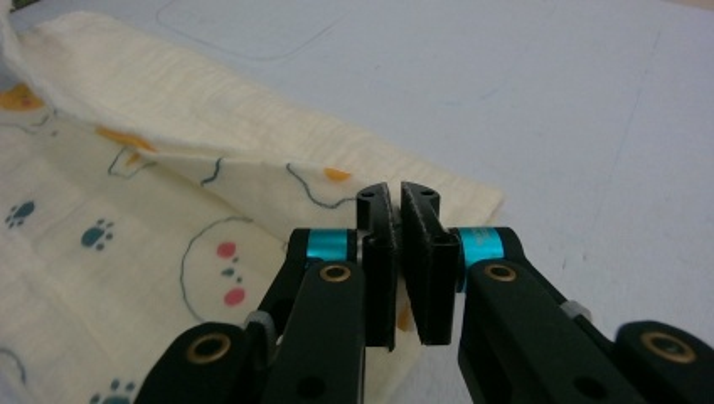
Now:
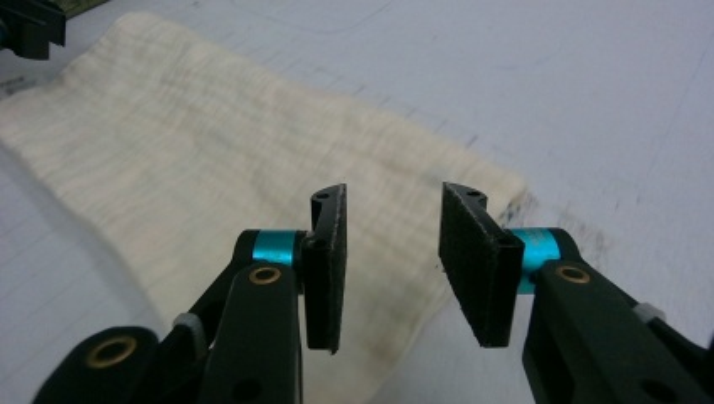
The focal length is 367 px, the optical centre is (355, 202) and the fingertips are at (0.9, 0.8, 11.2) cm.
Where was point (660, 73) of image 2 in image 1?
[603, 110]
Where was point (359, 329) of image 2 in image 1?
out of view
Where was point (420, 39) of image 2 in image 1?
[364, 68]
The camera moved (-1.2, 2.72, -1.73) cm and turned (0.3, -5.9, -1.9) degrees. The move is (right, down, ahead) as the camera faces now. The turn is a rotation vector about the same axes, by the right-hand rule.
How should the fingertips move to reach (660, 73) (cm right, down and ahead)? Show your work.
Match in image 1: (603, 110)
Lens distortion: small
Without the rotation = (603, 110) rotated by (-0.3, 5.9, 1.9) degrees = (665, 114)
Parallax in y = 114 − 73 = 41 px
Pixels from centre = 114 − 202 = -88 px
Depth = (focal length × move down − pixels from centre × move ahead) ÷ parallax = (367 × 2.72 − (-88) × (-1.73)) ÷ 41 = (998.24 − 152.24) ÷ 41 = 846 ÷ 41 = 20.6 cm
Right of the camera ≈ 17.3 cm
Down from the camera ≈ -7.4 cm
Offset = (right, down, depth) − fingertips = (17.3, -7.4, 20.6) − (0.9, 0.8, 11.2) = (16.4, -8.2, 9.4) cm
If I closed now, would that point be between the fingertips? no
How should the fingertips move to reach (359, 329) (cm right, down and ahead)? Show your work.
Match in image 1: out of view, so can't triangulate
Depth by eye ≈ 13.6 cm
Right of the camera = (x − centre x) × depth ÷ focal length = (359 − 355) × 13.6 ÷ 367 = 0.1 cm
Down from the camera = (y − centre y) × depth ÷ focal length = (329 − 202) × 13.6 ÷ 367 = 4.7 cm
Offset = (right, down, depth) − fingertips = (0.1, 4.7, 13.6) − (0.9, 0.8, 11.2) = (-0.8, 3.9, 2.4) cm
If I closed now, would that point be between the fingertips? no
